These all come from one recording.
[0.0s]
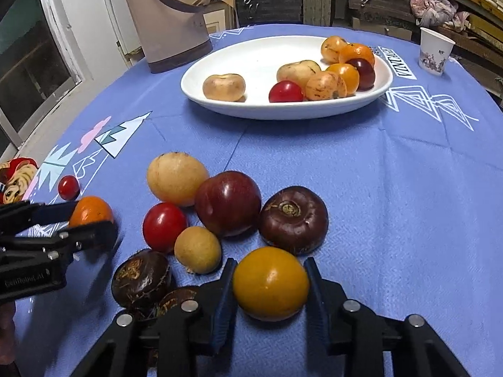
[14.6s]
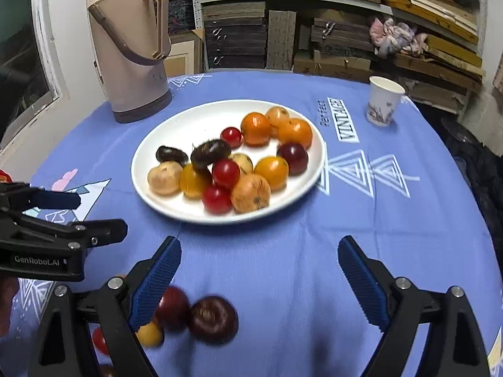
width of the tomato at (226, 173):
2.8 centimeters
